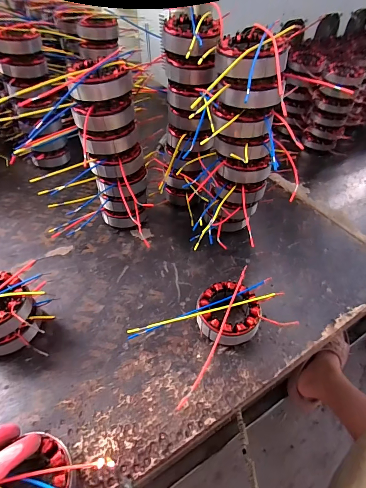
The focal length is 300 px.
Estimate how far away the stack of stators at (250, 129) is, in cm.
46.2
